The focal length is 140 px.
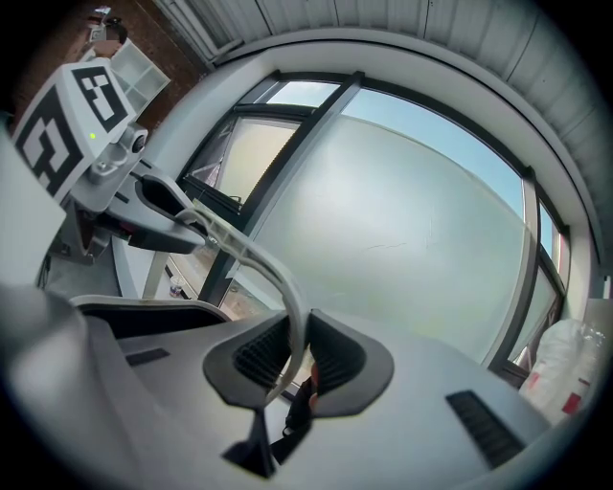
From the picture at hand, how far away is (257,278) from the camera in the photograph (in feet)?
2.413

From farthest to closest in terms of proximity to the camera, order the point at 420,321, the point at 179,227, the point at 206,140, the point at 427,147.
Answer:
1. the point at 206,140
2. the point at 427,147
3. the point at 420,321
4. the point at 179,227

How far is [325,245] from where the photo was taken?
67.6cm

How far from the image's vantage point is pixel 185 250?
12.0 centimetres

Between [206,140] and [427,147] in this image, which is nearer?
[427,147]

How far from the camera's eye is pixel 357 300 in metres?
0.603

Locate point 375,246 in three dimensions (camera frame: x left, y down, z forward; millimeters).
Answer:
(-320, 20, 620)

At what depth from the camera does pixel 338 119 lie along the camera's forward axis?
2.543ft

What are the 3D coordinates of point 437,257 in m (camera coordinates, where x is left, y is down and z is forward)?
(-0.620, 0.075, 0.542)

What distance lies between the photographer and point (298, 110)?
761 millimetres

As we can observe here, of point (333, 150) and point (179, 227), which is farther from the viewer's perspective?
point (333, 150)

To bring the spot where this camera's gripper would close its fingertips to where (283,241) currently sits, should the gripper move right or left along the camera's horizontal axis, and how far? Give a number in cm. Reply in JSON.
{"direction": "left", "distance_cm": 10.3}

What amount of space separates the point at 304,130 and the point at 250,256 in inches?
33.87

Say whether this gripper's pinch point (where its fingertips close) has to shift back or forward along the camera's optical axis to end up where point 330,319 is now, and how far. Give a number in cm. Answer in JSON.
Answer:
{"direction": "back", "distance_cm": 1.8}

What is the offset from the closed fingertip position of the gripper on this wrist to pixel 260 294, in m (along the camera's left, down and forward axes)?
(0.232, 0.222, 0.611)

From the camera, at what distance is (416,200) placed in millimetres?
603

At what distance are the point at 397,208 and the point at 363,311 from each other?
51.2cm

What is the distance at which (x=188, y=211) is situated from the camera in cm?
11.5

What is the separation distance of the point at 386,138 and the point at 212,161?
1.391 m

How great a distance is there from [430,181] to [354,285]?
681mm

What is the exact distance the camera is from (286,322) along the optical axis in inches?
3.80

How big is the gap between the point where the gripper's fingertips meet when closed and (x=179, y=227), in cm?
13.1

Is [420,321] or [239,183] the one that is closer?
[420,321]

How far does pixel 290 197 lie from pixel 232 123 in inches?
40.56

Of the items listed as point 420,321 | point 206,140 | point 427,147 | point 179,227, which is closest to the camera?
point 179,227

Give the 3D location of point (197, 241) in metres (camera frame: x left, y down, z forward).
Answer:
(0.110, 0.000, 0.128)

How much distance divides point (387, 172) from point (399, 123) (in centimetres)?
45.8
